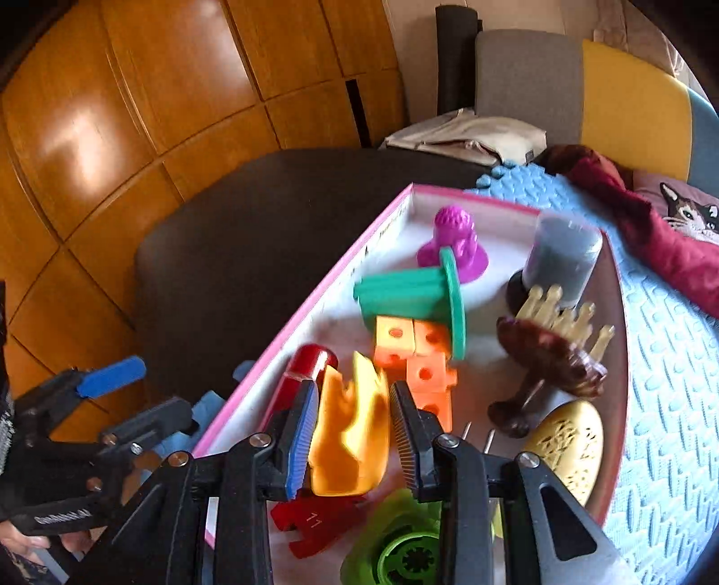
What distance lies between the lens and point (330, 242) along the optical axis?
28.0cm

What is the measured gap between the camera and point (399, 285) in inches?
5.80

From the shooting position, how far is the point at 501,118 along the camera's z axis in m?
0.51

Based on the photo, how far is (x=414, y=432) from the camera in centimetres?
8.5

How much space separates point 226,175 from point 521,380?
0.83 meters

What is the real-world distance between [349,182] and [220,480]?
0.40 m

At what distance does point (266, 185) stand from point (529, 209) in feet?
1.51

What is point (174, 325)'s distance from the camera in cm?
26.1

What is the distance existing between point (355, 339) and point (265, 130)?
89.8 cm

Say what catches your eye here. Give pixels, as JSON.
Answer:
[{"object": "blue foam mat", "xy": [664, 404]}]

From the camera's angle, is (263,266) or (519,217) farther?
(263,266)

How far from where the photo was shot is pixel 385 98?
965 mm

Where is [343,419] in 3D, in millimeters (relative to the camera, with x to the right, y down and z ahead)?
(-4, 45, 112)

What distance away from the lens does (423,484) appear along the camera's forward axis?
66 mm

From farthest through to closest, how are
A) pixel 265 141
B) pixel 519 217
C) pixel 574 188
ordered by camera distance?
pixel 265 141
pixel 574 188
pixel 519 217

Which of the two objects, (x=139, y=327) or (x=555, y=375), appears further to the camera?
(x=139, y=327)

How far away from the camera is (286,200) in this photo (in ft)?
1.30

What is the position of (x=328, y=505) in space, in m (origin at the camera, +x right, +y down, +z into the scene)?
(-0.011, 0.083, 0.099)
